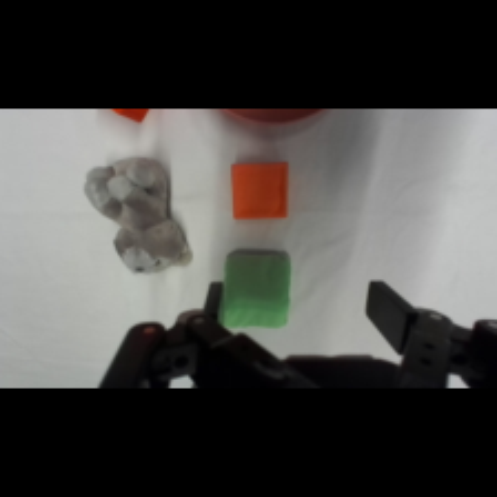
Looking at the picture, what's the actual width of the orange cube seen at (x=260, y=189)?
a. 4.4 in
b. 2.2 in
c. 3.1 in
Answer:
b
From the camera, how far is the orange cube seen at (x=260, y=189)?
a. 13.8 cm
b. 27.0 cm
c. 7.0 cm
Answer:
b
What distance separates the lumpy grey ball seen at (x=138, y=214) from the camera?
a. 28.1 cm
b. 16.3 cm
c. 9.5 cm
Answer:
a
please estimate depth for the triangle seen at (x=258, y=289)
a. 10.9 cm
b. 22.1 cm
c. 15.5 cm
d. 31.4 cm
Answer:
d
